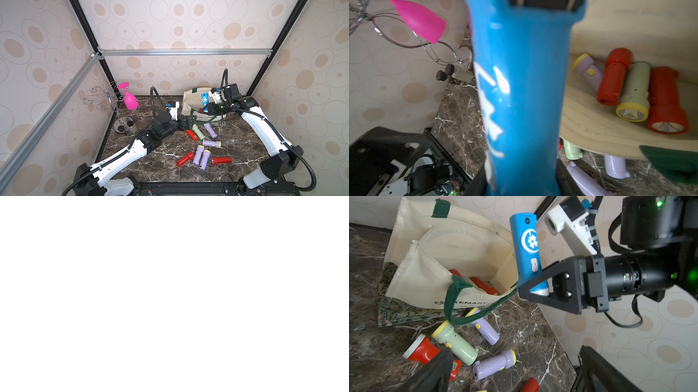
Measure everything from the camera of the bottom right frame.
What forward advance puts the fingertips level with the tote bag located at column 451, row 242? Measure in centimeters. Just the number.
31.3
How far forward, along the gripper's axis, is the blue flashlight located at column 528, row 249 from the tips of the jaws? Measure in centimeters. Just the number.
12.0
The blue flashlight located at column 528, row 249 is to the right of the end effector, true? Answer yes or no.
Yes.
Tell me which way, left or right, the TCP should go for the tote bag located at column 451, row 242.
left
